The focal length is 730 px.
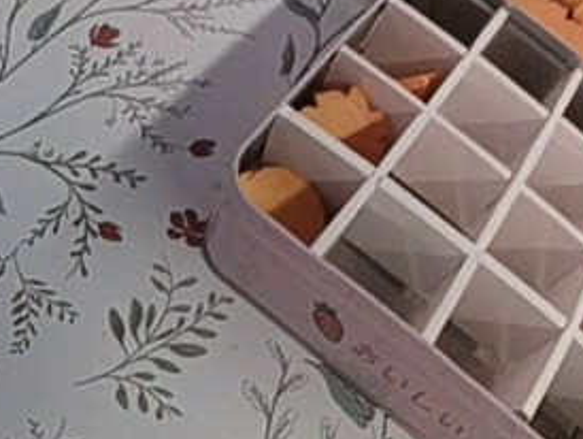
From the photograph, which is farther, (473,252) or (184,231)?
(184,231)

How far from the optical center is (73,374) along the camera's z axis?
0.823 feet

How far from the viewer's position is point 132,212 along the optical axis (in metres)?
0.287

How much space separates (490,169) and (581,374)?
0.285 ft

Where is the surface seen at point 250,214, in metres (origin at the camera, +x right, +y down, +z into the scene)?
(-0.014, -0.002, 0.241)

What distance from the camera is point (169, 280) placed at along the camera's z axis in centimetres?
27.8

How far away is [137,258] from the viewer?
0.913 feet

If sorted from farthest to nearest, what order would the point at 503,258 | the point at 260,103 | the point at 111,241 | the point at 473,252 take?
the point at 260,103, the point at 503,258, the point at 111,241, the point at 473,252

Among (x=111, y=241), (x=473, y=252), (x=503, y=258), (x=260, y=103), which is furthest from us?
(x=260, y=103)

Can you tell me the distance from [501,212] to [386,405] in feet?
0.283

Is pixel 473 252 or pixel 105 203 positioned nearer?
pixel 473 252

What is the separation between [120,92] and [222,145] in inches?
2.02

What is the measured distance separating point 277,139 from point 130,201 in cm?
6.6

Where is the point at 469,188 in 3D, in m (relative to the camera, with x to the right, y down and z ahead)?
(0.073, -0.013, 0.293)

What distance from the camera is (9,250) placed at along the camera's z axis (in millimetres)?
265

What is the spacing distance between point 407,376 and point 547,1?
270mm

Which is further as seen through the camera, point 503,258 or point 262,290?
point 503,258

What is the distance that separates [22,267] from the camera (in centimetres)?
26.3

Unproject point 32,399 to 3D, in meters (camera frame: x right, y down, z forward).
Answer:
(-0.092, 0.064, 0.242)

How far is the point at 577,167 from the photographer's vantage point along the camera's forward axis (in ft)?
1.019

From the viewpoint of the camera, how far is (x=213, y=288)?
0.925 feet

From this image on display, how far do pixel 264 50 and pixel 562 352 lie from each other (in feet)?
0.641

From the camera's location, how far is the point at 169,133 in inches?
12.16
